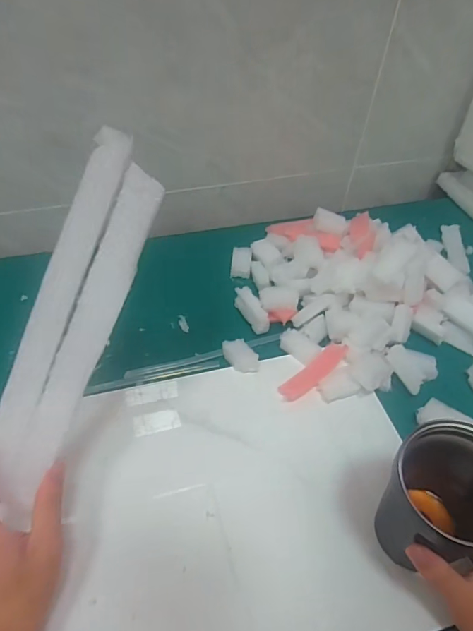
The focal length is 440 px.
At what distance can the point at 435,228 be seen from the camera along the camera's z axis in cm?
74.5

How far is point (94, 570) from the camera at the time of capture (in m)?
0.37

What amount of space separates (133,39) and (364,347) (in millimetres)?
455

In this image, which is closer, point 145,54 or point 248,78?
point 145,54

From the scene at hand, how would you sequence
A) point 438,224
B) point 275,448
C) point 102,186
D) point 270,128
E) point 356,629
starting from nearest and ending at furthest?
1. point 102,186
2. point 356,629
3. point 275,448
4. point 270,128
5. point 438,224

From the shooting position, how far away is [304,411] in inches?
18.86

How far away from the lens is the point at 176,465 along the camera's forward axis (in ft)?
1.42

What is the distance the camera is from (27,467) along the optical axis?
1.070ft

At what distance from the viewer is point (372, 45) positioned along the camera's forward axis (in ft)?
2.09

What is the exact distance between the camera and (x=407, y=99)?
0.71 metres

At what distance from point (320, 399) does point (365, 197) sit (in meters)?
0.48

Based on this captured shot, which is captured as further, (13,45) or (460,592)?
(13,45)

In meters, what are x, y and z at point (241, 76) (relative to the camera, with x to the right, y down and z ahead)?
(0.006, -0.322, 0.607)

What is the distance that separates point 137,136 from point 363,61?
346 mm

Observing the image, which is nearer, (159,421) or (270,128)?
(159,421)

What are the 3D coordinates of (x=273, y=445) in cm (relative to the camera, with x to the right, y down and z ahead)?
(3.9, 13.6, 45.2)

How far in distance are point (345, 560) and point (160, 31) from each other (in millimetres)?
599

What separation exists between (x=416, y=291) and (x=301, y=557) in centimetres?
34.0

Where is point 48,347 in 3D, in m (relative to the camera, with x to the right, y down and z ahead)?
(-0.131, 0.023, 0.308)

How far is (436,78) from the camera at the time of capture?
700 mm

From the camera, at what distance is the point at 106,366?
0.51m

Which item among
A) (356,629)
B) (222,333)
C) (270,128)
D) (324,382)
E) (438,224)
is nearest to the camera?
(356,629)

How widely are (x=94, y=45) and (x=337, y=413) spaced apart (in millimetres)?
510
